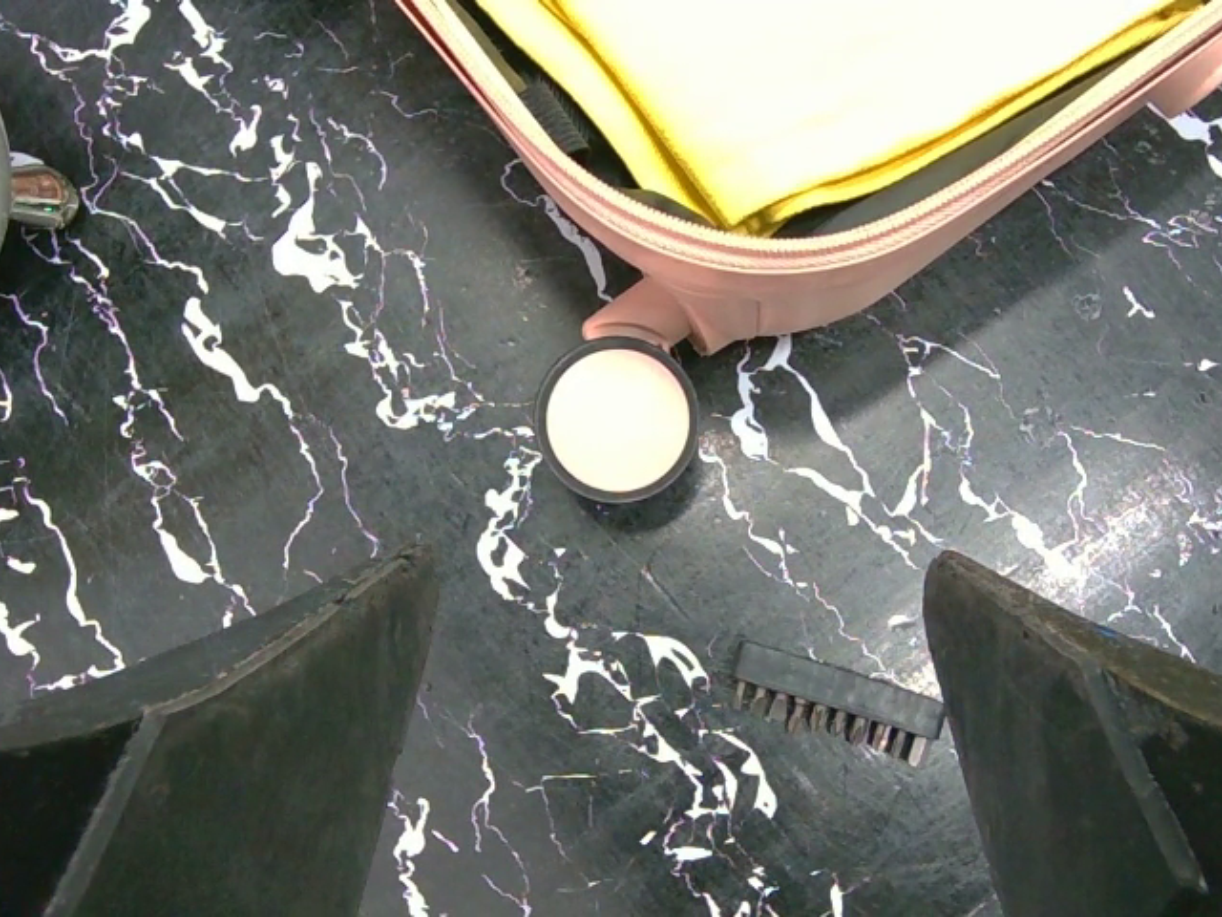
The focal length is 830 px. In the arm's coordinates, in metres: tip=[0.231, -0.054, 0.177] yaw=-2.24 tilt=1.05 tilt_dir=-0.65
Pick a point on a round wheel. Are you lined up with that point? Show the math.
Round wheel: pixel (617, 402)
Spot straight below the gripper: (689, 590)
Gap right in the picture ≈ -0.022 m
Gap up in the picture ≈ 0.058 m
Picture right, in the arm's axes = (cos(yaw), sin(yaw)) = (cos(-2.24), sin(-2.24)) = (-0.620, -0.784)
Picture up, in the arm's axes = (-sin(yaw), cos(yaw)) = (0.784, -0.620)
Move = gap right × picture right + gap up × picture up = -0.022 × (-0.620, -0.784) + 0.058 × (0.784, -0.620) = (0.059, -0.019) m
New position = tip + move = (0.231, -0.054) + (0.059, -0.019) = (0.290, -0.073) m
Length of the move = √(0.059² + (-0.019)²) = 0.062 m
Lined up (within 0.02 m)? 0.062 ≥ 0.02, so no
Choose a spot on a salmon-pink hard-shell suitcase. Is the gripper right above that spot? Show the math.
Salmon-pink hard-shell suitcase: pixel (730, 287)
Spot straight below the gripper: (689, 590)
Gap right in the picture ≈ 0.012 m
Gap up in the picture ≈ 0.077 m
Picture right, in the arm's axes = (cos(yaw), sin(yaw)) = (cos(-2.24), sin(-2.24)) = (-0.620, -0.784)
Picture up, in the arm's axes = (-sin(yaw), cos(yaw)) = (0.784, -0.620)
Move = gap right × picture right + gap up × picture up = 0.012 × (-0.620, -0.784) + 0.077 × (0.784, -0.620) = (0.053, -0.057) m
New position = tip + move = (0.231, -0.054) + (0.053, -0.057) = (0.284, -0.111) m
Length of the move = √(0.053² + (-0.057)²) = 0.078 m
Lined up (within 0.02 m)? 0.078 ≥ 0.02, so no
